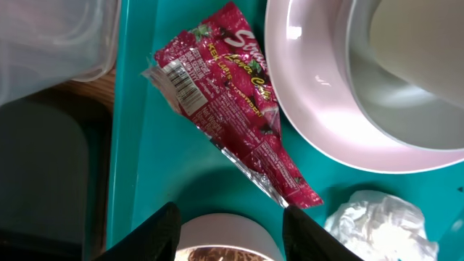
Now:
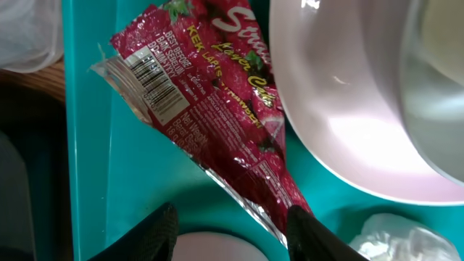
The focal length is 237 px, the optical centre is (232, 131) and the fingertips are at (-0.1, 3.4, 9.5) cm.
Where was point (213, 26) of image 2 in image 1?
[225, 43]
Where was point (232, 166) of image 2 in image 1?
[241, 147]
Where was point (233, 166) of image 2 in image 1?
[241, 147]
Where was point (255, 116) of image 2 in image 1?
[257, 108]
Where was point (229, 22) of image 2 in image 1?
[236, 40]
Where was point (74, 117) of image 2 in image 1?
[119, 114]
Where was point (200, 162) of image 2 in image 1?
[217, 142]
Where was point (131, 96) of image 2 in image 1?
[167, 93]
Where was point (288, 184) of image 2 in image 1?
[284, 157]
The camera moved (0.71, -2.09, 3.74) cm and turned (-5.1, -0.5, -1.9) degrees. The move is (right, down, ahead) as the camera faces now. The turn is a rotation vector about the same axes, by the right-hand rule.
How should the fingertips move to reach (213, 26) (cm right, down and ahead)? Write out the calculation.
Match in image 1: (225, 43)
Lens distortion: small
Corrected for the turn = (225, 43) rotated by (5.1, 0.5, 1.9) degrees = (230, 18)
Disparity in x = 230 − 213 = 17 px
Pixels from centre = 230 − 232 = -2 px
Depth = (focal length × move right − pixels from centre × move ahead) ÷ disparity = (237 × 0.71 − (-2) × 3.74) ÷ 17 = (168.27 − (-7.48)) ÷ 17 = 175.75 ÷ 17 = 10.3 cm
Right of the camera = (x − centre x) × depth ÷ focal length = (213 − 232) × 10.3 ÷ 237 = -0.8 cm
Down from the camera = (y − centre y) × depth ÷ focal length = (26 − 131) × 10.3 ÷ 237 = -4.6 cm
Offset = (right, down, depth) − fingertips = (-0.8, -4.6, 10.3) − (-0.1, 3.4, 9.5) = (-0.7, -8.0, 0.8) cm
Between the fingers? no
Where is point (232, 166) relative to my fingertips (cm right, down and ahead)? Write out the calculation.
Match in image 1: (241, 147)
Lens distortion: small
Corrected for the turn = (241, 147) rotated by (5.1, 0.5, 1.9) degrees = (243, 126)
Disparity in y = 126 − 166 = -40 px
Pixels from centre = 126 − 131 = -5 px
Depth = (focal length × move down − pixels from centre × move ahead) ÷ disparity = (237 × (-2.09) − (-5) × 3.74) ÷ (-40) = (-495.33 − (-18.7)) ÷ (-40) = -476.63 ÷ (-40) = 11.9 cm
Right of the camera = (x − centre x) × depth ÷ focal length = (232 − 232) × 11.9 ÷ 237 = 0.0 cm
Down from the camera = (y − centre y) × depth ÷ focal length = (166 − 131) × 11.9 ÷ 237 = 1.8 cm
Offset = (right, down, depth) − fingertips = (0.0, 1.8, 11.9) − (-0.1, 3.4, 9.5) = (0.1, -1.6, 2.4) cm
Between the fingers? no
